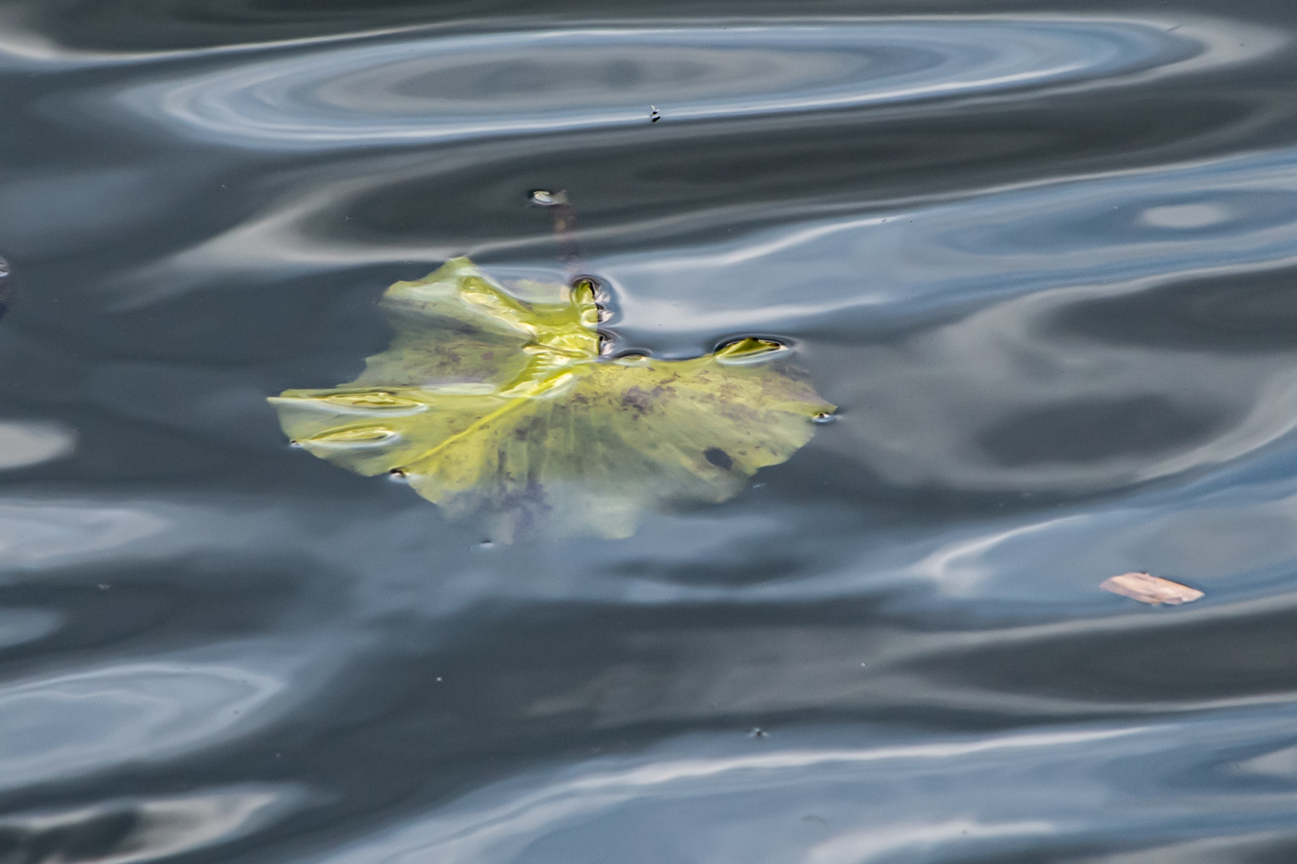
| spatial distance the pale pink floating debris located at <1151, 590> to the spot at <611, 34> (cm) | 24.7 |
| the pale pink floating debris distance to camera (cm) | 29.7 |
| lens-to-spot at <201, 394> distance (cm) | 33.0 |
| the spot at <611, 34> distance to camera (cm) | 43.8 |
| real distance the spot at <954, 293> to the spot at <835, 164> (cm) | 6.6 |
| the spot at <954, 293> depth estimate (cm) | 36.2 |
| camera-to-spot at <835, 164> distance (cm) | 40.5 |
